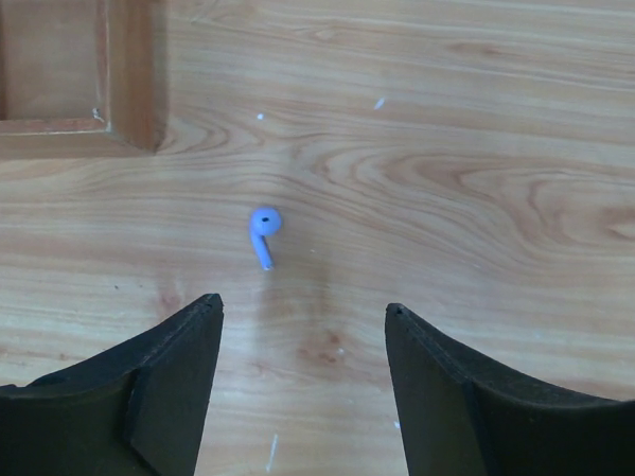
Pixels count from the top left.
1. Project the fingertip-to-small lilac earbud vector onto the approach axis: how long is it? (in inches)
3 inches
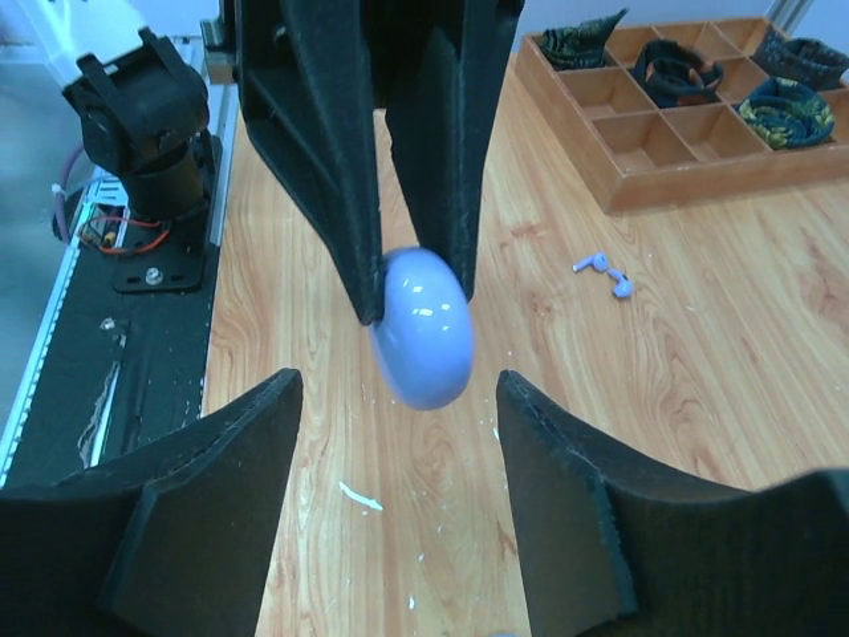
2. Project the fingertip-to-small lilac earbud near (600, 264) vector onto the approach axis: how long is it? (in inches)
10 inches
